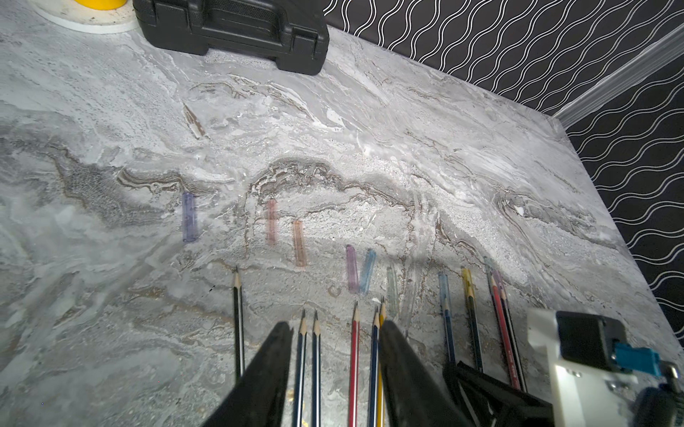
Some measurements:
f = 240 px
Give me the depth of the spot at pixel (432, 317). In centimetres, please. I'd say 27.2 cm.
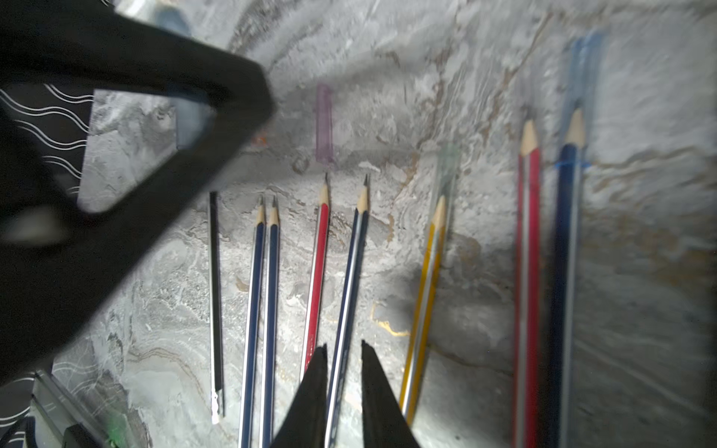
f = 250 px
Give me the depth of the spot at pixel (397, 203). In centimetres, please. I'd say 13.2 cm.
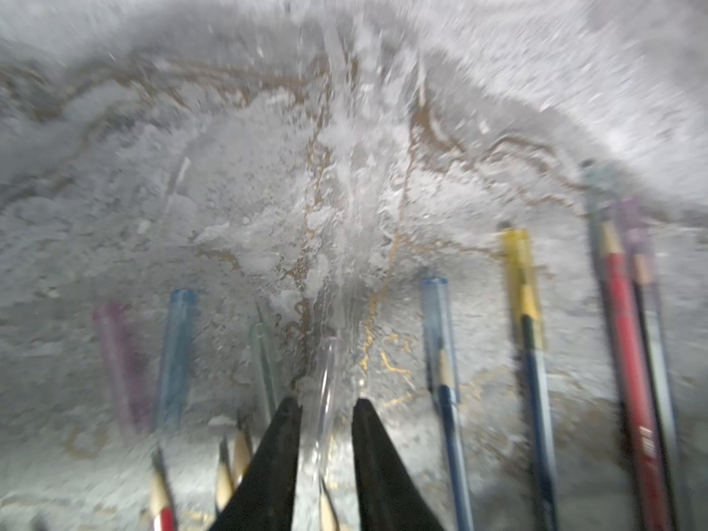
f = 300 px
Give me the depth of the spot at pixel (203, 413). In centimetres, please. I'd say 10.9 cm.
